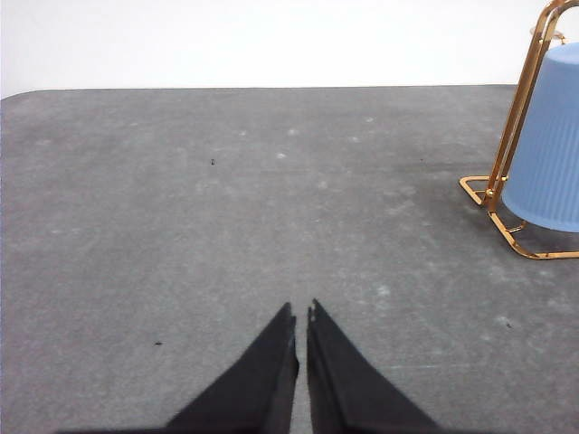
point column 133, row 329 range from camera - 0.259 m
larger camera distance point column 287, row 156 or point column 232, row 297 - point column 287, row 156
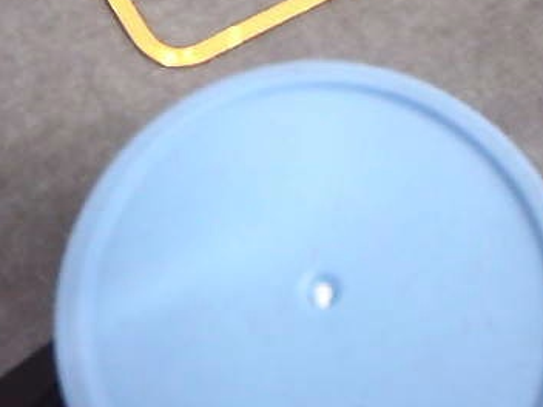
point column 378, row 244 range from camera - 0.081 m
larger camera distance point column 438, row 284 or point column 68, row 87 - point column 68, row 87
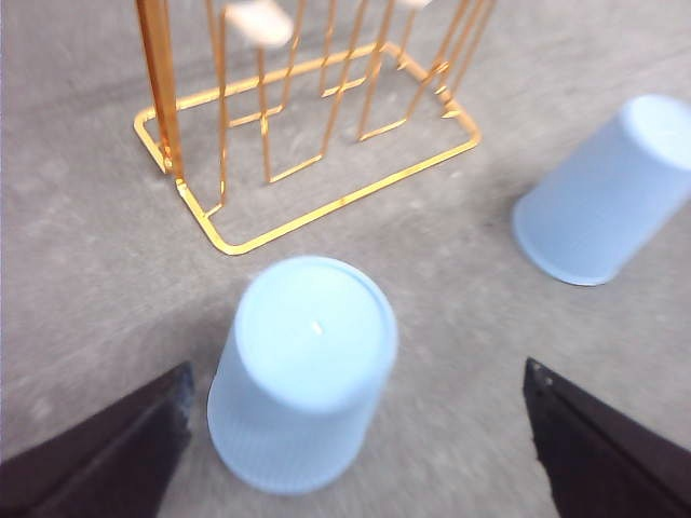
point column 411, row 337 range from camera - 0.299 m
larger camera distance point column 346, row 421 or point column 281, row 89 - point column 281, row 89
